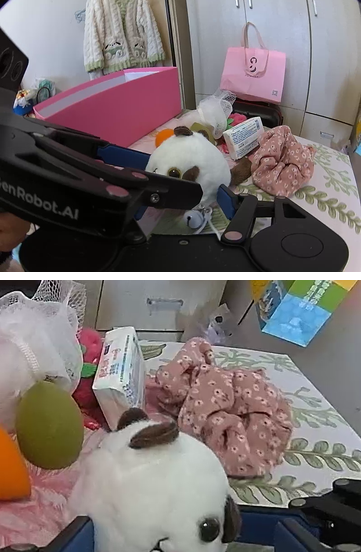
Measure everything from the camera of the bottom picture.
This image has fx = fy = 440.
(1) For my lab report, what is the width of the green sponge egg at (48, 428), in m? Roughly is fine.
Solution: I'd put it at 0.04 m.
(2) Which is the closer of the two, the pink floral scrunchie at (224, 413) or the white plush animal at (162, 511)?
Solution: The white plush animal sits closer.
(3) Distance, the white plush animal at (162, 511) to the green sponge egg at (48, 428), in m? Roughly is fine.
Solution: ~0.11 m
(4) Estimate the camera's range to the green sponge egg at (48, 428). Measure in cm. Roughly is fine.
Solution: 23 cm or so.
